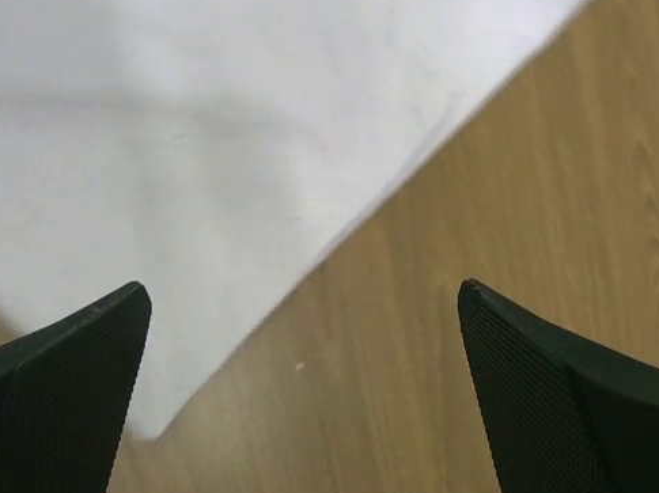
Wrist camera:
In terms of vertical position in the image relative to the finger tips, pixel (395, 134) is further up.
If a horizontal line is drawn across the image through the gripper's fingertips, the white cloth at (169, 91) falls above it.
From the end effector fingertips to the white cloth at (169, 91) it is 14.3 cm.
